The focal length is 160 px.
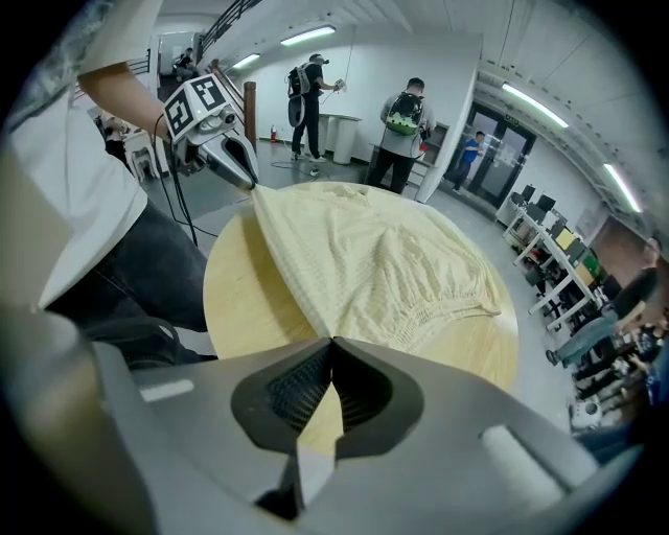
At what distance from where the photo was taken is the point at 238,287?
0.177 meters

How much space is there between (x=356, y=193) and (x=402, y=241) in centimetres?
18.3

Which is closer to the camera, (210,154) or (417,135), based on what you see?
(210,154)

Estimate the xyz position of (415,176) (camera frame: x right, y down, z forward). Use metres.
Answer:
(1.114, -1.179, 1.886)

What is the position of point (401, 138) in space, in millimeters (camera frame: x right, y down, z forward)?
(721, -1322, 1367)

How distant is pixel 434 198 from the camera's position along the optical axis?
9.787 feet

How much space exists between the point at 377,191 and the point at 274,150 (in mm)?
3363

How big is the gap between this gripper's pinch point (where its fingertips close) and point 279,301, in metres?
0.091

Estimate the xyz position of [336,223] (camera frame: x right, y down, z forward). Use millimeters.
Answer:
(2, -69, 278)

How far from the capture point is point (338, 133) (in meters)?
2.115

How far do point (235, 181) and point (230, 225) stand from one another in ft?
0.264

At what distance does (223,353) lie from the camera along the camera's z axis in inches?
5.30

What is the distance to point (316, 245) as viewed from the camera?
225 mm

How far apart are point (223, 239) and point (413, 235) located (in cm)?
34.8

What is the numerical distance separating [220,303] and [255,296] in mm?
45

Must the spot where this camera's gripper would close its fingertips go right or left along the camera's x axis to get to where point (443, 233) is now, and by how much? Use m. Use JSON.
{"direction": "right", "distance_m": 0.285}

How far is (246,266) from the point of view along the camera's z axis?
0.199 metres

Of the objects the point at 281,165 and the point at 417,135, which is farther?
the point at 281,165

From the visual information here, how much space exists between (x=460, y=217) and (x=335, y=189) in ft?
10.946

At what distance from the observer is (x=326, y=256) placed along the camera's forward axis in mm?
214

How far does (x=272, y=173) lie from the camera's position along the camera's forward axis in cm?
180.2

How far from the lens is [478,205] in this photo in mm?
3372

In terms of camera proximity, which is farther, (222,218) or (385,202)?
(222,218)

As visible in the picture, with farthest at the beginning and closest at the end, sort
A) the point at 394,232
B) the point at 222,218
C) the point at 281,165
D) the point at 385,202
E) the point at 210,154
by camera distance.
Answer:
the point at 281,165
the point at 222,218
the point at 385,202
the point at 394,232
the point at 210,154

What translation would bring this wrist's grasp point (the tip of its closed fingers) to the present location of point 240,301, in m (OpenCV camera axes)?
(-0.103, -0.006, 0.060)

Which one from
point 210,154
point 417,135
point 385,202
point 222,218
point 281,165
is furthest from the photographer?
point 281,165
